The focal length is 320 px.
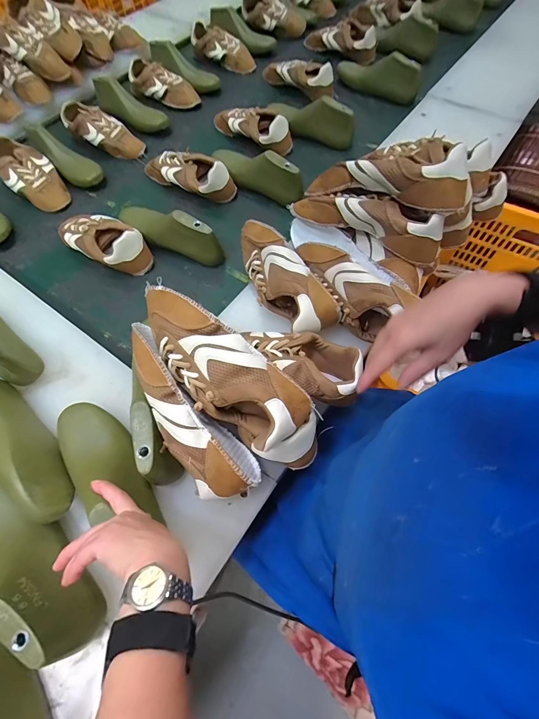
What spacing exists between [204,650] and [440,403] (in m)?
1.11

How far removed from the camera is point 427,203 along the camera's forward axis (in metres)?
0.46

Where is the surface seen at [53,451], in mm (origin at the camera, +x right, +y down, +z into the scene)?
(-297, 126, 440)

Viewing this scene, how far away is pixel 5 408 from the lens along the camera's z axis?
452 mm

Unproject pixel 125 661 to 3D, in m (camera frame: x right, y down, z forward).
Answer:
(-0.100, 0.209, 0.222)

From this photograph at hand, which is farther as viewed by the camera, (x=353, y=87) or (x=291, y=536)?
(x=353, y=87)

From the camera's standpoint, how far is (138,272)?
0.67 meters

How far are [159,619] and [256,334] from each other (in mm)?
326

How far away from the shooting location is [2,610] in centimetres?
31.4

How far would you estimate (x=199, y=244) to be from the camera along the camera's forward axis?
63.3 centimetres

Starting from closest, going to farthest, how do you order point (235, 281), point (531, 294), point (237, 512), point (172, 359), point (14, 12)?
point (531, 294) < point (172, 359) < point (237, 512) < point (235, 281) < point (14, 12)

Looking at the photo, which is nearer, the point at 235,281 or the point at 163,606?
the point at 163,606

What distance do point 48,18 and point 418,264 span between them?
123.6 centimetres

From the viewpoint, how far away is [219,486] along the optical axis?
0.37 meters

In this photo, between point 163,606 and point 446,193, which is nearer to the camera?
point 163,606

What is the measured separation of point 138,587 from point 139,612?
1.7cm

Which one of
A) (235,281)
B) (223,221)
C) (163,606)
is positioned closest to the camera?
(163,606)

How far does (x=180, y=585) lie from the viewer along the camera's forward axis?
0.857 ft

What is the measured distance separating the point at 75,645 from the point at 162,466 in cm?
18.9

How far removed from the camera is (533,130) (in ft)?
3.48

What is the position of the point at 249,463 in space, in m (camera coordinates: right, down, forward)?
(-0.026, 0.135, 0.417)

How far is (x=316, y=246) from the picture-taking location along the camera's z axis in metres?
0.52

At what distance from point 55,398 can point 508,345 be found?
617 mm
